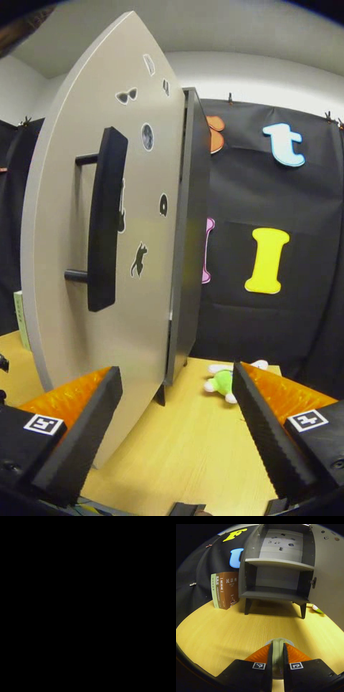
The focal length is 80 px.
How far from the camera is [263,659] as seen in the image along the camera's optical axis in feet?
0.26

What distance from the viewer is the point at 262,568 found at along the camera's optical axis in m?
0.52

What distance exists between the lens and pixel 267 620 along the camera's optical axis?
387mm

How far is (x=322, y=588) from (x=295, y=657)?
0.916ft

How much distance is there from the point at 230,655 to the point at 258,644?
4.62 inches

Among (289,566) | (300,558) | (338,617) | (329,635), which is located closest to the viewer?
(338,617)

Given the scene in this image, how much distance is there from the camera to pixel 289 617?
40.0 centimetres

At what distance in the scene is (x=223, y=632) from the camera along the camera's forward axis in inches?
11.79

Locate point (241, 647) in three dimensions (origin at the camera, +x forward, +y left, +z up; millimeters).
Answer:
(232, 78, -159)

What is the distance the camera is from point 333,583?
134 millimetres

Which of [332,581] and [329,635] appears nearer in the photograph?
[332,581]

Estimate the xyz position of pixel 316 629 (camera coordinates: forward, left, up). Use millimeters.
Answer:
(283, -279, -128)

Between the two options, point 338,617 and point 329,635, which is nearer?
point 338,617

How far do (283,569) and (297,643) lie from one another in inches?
21.87

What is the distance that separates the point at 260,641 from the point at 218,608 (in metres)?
0.43

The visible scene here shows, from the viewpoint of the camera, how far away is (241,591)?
1.213 ft

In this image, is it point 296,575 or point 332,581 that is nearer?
point 332,581

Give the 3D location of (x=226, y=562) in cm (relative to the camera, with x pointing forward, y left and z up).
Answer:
(64.7, 42.6, 57.4)

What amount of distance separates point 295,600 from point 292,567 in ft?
0.83

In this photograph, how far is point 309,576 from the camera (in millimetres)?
315

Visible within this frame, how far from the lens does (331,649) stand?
0.485 ft

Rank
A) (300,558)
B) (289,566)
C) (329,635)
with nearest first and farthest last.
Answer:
(329,635), (289,566), (300,558)

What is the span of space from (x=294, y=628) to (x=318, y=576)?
29.9cm
